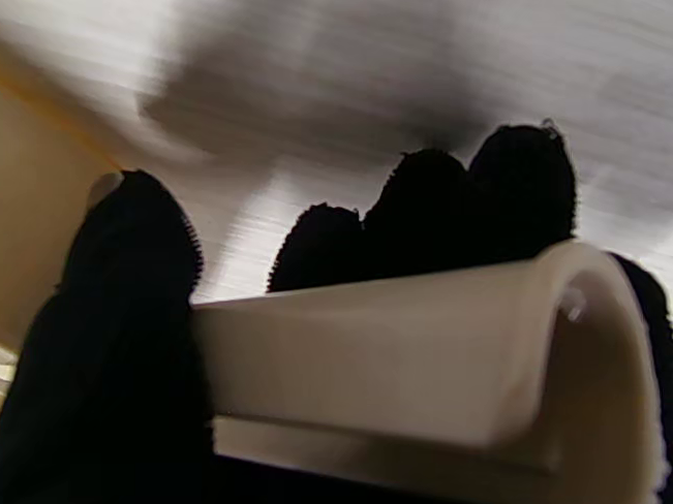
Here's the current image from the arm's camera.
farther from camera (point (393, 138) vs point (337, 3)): point (393, 138)
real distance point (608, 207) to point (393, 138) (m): 0.05
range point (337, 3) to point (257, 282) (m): 0.11
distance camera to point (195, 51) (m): 0.10
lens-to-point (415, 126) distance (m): 0.11
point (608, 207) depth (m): 0.12
